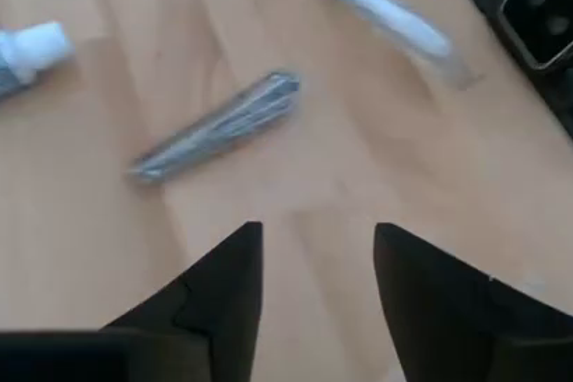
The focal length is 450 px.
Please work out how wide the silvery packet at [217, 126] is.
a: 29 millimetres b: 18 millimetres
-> b
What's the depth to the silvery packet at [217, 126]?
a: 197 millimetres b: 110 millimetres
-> a
